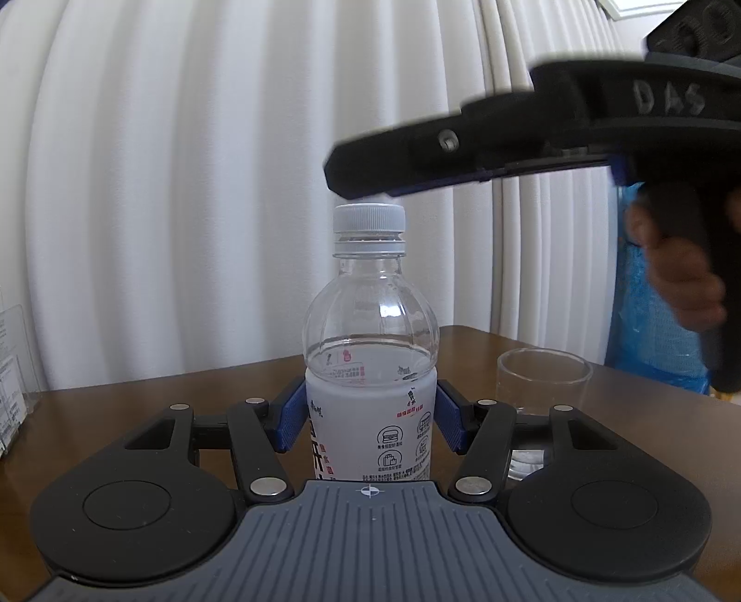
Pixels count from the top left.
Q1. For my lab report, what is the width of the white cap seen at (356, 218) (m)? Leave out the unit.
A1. 0.024

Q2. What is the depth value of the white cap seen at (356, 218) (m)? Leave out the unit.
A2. 0.110

